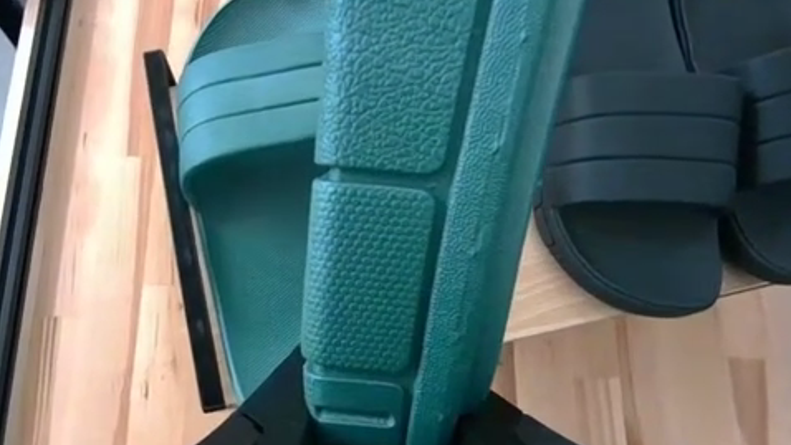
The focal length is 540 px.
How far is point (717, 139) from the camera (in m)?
0.268
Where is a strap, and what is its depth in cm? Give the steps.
Location: (613, 181)
Edge pixels: (639, 158), (639, 201)
Size in pixels = 201 - 158 = 43 px
True size ≈ 2.2 cm
Depth = focal length * true size / size in pixels = 540 * 2.2 / 43 = 27.6 cm
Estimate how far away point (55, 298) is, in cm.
44.8
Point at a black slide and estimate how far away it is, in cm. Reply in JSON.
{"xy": [757, 40], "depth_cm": 31.5}
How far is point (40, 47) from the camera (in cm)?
48.5
